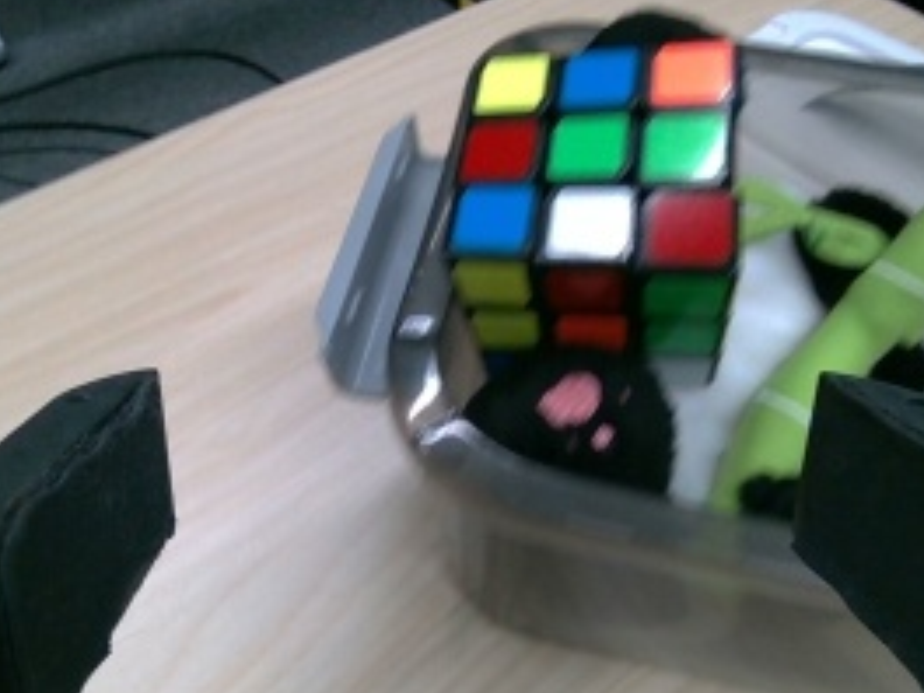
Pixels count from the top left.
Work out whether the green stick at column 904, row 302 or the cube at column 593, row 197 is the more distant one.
The green stick
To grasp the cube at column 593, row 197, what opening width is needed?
Around 5.6 centimeters
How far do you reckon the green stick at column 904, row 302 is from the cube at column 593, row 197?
Around 8.3 centimeters
